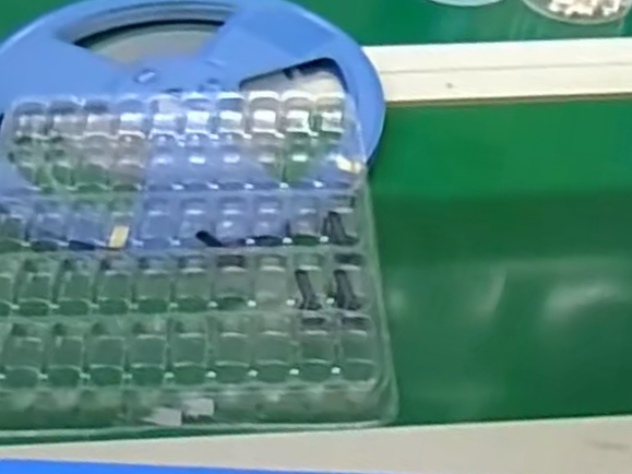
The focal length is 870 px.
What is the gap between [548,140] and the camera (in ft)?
3.375

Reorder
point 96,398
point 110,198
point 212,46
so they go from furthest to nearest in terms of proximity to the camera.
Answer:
point 212,46, point 110,198, point 96,398

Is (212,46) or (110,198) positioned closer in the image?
(110,198)

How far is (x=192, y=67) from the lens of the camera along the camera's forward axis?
705 mm

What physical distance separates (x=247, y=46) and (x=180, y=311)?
0.285m

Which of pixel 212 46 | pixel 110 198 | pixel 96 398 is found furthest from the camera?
pixel 212 46

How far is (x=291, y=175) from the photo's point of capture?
0.601 m

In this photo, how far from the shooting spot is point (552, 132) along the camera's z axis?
1.026m

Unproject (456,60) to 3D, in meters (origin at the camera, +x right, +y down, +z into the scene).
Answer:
(0.116, -0.148, 0.742)

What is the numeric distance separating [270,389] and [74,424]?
11.3 cm

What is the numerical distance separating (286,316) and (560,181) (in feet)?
1.963

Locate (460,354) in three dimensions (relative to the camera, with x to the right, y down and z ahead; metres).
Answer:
(0.174, 0.144, 1.080)

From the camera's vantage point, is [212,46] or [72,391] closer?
[72,391]

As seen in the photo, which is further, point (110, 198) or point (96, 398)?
point (110, 198)

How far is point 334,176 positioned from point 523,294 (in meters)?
0.522

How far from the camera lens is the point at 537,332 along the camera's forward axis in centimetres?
104.4

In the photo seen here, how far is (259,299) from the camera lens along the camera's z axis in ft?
1.729

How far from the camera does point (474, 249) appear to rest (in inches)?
42.37

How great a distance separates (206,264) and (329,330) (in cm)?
8.8

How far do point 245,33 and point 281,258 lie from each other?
0.266 meters

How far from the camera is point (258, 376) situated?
50.0 cm

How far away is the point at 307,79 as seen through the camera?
28.08 inches

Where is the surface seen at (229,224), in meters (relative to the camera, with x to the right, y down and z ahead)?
(-0.058, -0.008, 0.564)
